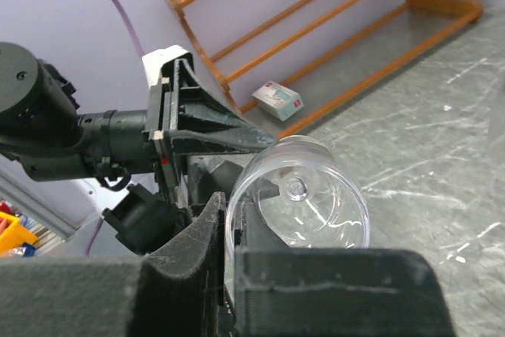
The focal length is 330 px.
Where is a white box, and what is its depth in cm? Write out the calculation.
Position in the image: (278, 99)
Opposite edges: (270, 113), (285, 88)
Span in pixels = sqrt((285 - 270)^2 + (113 - 88)^2) = 29 px
Actual span: about 6.1 cm
Depth = focal length * actual span / span in pixels = 330 * 6.1 / 29 = 69.4 cm
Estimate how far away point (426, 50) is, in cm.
61.3
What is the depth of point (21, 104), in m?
0.209
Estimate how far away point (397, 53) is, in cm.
65.1
